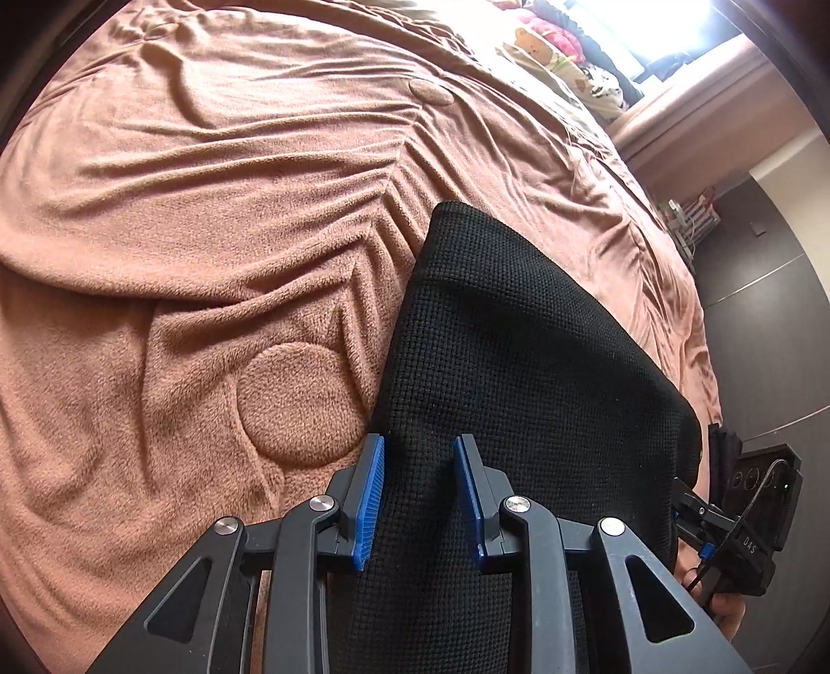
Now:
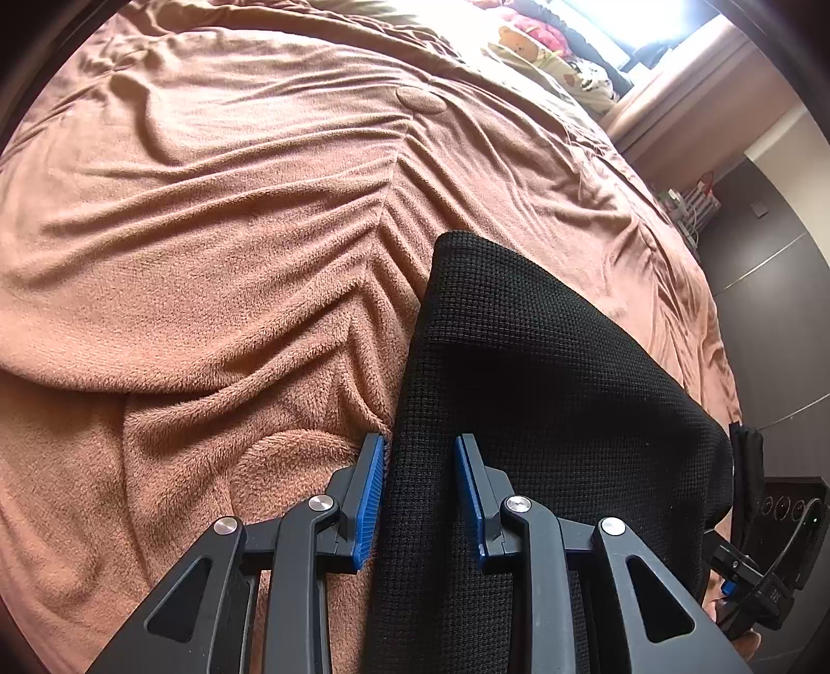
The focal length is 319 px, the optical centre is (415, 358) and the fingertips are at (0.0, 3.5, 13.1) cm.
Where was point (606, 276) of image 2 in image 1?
[590, 264]
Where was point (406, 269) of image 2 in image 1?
[404, 230]
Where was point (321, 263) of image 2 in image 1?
[333, 217]
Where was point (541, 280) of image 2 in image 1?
[519, 246]
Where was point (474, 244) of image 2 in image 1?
[468, 212]
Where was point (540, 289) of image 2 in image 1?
[517, 252]
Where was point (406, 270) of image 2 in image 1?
[405, 231]
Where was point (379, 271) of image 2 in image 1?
[382, 229]
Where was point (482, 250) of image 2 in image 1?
[474, 217]
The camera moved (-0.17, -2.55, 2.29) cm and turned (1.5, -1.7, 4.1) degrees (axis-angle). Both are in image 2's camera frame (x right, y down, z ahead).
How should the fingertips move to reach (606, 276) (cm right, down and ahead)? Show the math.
Match in image 1: (590, 264)
Lens distortion: too large to triangulate
Depth by eye ≈ 27.3 cm
Right of the camera ≈ 19.3 cm
Down from the camera ≈ -8.3 cm
From the fingertips = (right, down, depth) - fingertips = (19.3, -8.3, 27.3) - (0.0, 3.5, 13.1) = (19.3, -11.8, 14.2) cm
Between the fingers? no
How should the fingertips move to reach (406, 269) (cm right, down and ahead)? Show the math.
Match in image 1: (404, 230)
Lens distortion: too large to triangulate
Depth by eye ≈ 15.4 cm
Right of the camera = (x - centre x) × depth / focal length = (406 - 415) × 15.4 / 319 = -0.4 cm
Down from the camera = (y - centre y) × depth / focal length = (269 - 358) × 15.4 / 319 = -4.3 cm
From the fingertips = (right, down, depth) - fingertips = (-0.4, -4.3, 15.4) - (0.0, 3.5, 13.1) = (-0.4, -7.8, 2.3) cm
Between the fingers? no
